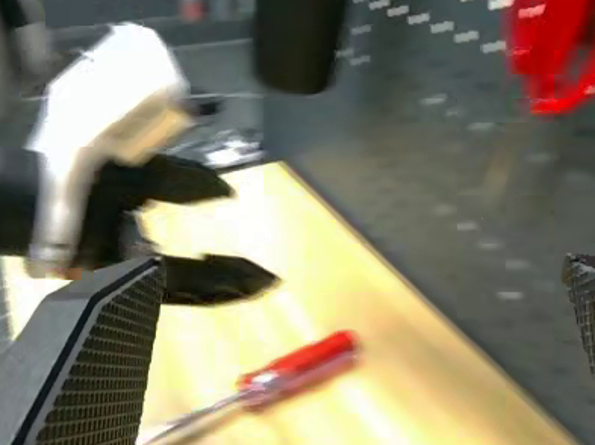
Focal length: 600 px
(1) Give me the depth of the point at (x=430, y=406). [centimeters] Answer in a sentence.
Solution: The range from the camera to the point at (x=430, y=406) is 37.9 centimetres.
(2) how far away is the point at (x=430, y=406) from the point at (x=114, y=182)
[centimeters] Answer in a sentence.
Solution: The 3D distance between the point at (x=114, y=182) and the point at (x=430, y=406) comes to 24.5 centimetres.
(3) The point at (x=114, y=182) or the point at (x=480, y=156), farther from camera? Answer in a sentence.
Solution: Between the point at (x=114, y=182) and the point at (x=480, y=156), the greater distance from the camera belongs to the point at (x=480, y=156).
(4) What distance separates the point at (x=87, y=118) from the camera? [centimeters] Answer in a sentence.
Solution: The point at (x=87, y=118) sits 22.9 centimetres from the camera.
